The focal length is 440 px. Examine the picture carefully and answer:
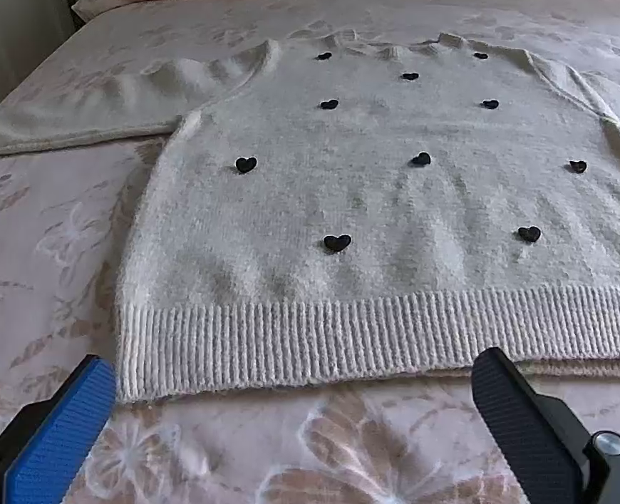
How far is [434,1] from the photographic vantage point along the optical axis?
2.720 feet

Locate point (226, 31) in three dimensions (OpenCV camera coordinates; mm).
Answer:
(-154, -417, 739)

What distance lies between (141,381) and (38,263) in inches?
7.65

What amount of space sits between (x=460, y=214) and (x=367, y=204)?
0.09 m

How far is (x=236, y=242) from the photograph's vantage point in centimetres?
37.1

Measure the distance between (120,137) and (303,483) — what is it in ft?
1.49

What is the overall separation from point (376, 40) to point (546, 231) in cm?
47.5

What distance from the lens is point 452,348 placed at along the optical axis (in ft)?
0.89

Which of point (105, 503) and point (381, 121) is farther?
point (381, 121)

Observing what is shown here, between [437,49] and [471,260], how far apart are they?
0.45m

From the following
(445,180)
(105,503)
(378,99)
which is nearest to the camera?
(105,503)

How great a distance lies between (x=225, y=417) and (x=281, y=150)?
29.4 cm

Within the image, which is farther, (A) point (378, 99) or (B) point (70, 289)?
(A) point (378, 99)

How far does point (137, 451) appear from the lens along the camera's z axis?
0.785ft

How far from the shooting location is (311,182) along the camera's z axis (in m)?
0.42

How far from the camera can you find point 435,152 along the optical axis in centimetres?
44.3

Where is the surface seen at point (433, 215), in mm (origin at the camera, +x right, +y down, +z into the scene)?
(109, -31, 371)

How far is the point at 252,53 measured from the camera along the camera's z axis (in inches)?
25.35

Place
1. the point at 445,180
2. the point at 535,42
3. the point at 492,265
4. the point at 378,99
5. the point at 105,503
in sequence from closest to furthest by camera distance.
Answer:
the point at 105,503 → the point at 492,265 → the point at 445,180 → the point at 378,99 → the point at 535,42

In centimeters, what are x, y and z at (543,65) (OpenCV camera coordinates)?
(36.4, -28.1, 55.8)

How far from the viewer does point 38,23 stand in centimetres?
149.0

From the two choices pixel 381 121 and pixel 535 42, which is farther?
pixel 535 42

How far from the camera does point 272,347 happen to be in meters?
0.28
